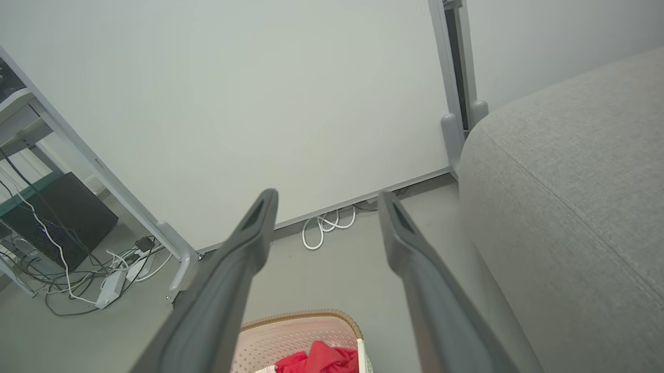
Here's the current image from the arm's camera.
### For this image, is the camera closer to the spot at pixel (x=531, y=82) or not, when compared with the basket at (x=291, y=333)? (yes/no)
No.

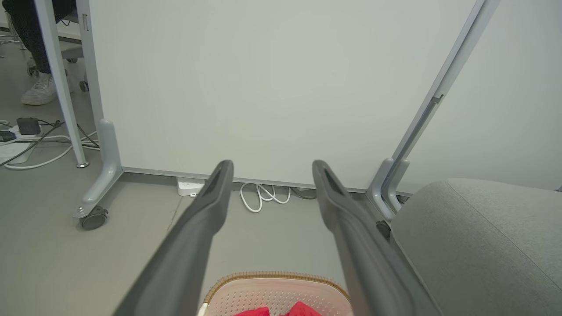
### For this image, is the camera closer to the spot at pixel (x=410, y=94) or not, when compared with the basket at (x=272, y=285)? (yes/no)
No.

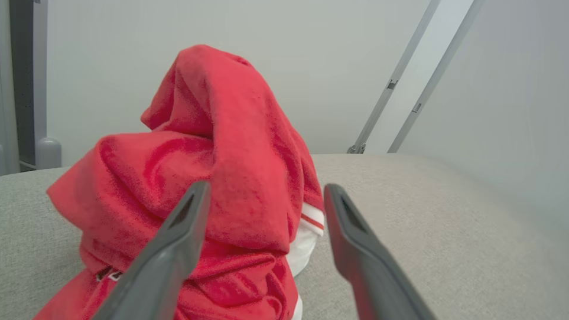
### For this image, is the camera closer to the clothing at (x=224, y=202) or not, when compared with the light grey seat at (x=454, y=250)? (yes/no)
Yes.

